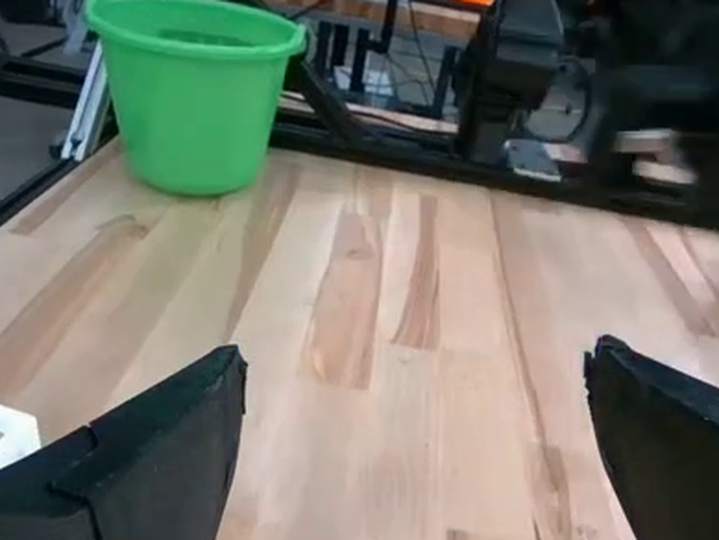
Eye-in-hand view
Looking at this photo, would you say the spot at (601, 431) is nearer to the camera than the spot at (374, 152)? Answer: Yes
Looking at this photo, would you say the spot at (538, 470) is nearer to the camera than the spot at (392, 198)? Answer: Yes
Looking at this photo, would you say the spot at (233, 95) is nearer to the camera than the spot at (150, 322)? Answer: No
